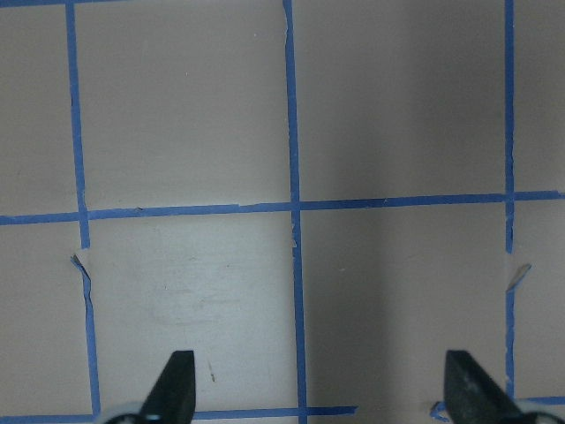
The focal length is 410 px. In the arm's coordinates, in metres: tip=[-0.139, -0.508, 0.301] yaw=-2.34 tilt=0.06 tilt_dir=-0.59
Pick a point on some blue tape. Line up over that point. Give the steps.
Blue tape: at (86, 283)
Where the gripper would land: (298, 250)
Gap right in the picture ~ -0.242 m
Gap up in the picture ~ -0.036 m
Picture right, in the arm's axes = (cos(yaw), sin(yaw)) = (cos(-2.34), sin(-2.34)) = (-0.696, -0.718)
Picture up, in the arm's axes = (-sin(yaw), cos(yaw)) = (0.718, -0.696)
Move = gap right * picture right + gap up * picture up = -0.242 * (-0.696, -0.718) + (-0.036) * (0.718, -0.696) = (0.143, 0.199) m
New position = tip + move = (-0.139, -0.508) + (0.143, 0.199) = (0.004, -0.309) m
Distance to move = sqrt(0.143**2 + 0.199**2) = 0.245 m
Already lined up (within 0.02 m)? 0.245 >= 0.02, so no
